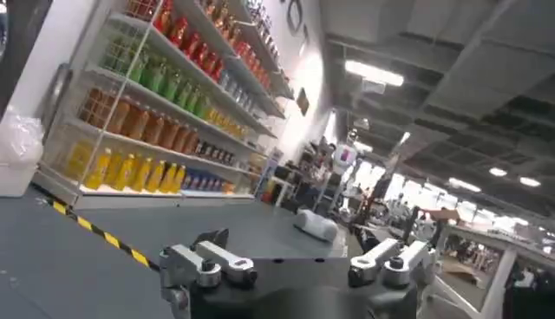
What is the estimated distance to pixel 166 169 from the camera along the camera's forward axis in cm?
234.8

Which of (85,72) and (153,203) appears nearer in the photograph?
(85,72)

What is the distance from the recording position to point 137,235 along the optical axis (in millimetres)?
1591

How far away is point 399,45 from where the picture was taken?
5.459 meters

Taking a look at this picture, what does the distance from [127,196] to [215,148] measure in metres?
1.404

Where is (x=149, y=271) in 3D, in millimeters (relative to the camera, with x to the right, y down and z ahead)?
(-571, 463, 1239)

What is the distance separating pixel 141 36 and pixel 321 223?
131.33 inches

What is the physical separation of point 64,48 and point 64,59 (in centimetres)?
5.9

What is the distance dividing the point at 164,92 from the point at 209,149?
50.43 inches

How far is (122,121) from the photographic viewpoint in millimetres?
1801

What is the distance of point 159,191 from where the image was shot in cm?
234.3

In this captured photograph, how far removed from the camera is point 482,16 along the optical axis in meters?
3.832

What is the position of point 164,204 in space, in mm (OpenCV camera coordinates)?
(-991, 331, 2434)

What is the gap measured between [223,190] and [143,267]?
2515mm

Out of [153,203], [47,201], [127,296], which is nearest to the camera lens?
[127,296]

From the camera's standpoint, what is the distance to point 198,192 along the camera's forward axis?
9.960 ft

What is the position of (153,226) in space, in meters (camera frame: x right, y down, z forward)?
(-0.811, 0.392, 1.826)

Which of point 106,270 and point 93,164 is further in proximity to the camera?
point 93,164

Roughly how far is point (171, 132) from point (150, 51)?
57.3 cm

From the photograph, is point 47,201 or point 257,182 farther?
point 257,182

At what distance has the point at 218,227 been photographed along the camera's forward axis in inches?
98.17

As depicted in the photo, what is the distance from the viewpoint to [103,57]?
5.429 feet

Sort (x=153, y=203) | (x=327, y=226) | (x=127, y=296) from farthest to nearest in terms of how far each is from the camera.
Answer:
(x=327, y=226), (x=153, y=203), (x=127, y=296)
